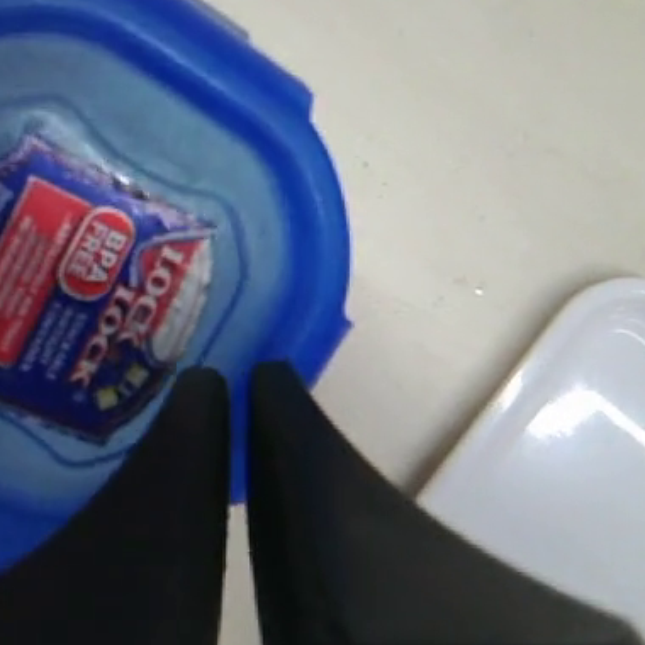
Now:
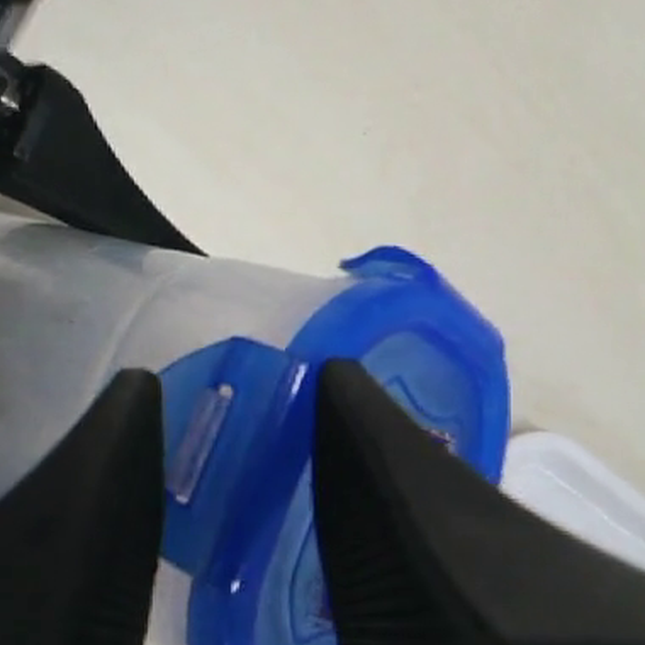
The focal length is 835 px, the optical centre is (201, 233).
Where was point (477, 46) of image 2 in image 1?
out of view
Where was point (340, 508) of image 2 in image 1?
on the gripper
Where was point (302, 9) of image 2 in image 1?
out of view
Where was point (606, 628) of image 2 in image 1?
on the gripper
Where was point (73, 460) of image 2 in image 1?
on the gripper
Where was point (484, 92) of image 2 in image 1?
out of view
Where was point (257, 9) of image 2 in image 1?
out of view
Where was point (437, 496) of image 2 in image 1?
on the gripper
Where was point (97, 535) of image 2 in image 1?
on the gripper
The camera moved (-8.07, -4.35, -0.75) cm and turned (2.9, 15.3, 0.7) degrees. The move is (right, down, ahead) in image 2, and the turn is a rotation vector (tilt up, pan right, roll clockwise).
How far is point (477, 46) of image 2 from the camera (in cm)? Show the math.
In image 1: out of view, so can't triangulate
Depth by eye: about 33.2 cm
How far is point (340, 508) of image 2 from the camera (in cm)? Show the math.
In image 1: it moves with the camera, so can't triangulate
Depth by eye: about 9.9 cm
